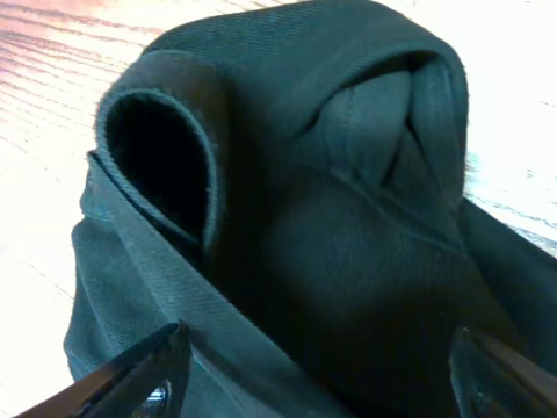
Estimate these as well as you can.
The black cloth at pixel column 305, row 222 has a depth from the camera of 15 cm.
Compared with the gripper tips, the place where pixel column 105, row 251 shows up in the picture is higher.
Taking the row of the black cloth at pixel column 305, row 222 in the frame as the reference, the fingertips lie below it.
